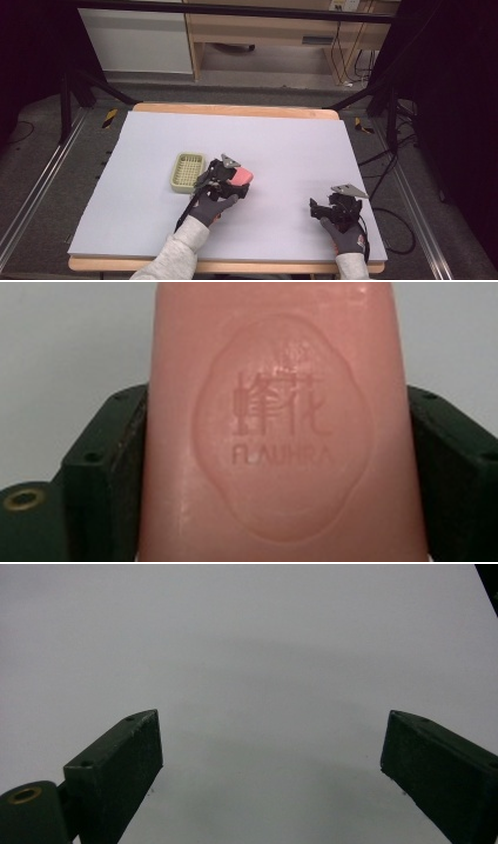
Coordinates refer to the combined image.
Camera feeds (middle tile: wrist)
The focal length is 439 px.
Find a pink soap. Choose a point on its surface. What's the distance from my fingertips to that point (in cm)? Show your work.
Where the fingertips would meet: pixel (261, 420), depth ≈ 11.4 cm
Pink soap: pixel (281, 452), depth ≈ 6.9 cm
Forward = object depth − fingertip depth = 6.9 − 11.4 = -4.5 cm
Right of the fingertips ≈ -0.1 cm
Down from the fingertips ≈ 0.2 cm
Distance = √(forward² + right² + down²) = √((-4.5)² + (-0.1)² + 0.2²) = 4.5 cm
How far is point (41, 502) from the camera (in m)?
0.063
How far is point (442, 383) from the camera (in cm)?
18.1
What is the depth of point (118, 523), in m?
0.068
